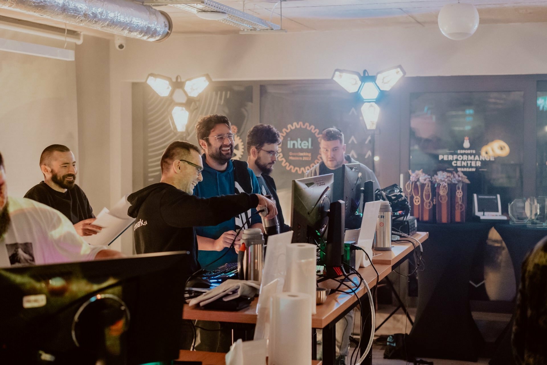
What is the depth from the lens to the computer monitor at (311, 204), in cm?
254.5
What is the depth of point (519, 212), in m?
4.609
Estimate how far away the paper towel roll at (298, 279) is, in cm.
195.3
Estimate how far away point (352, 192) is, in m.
3.254
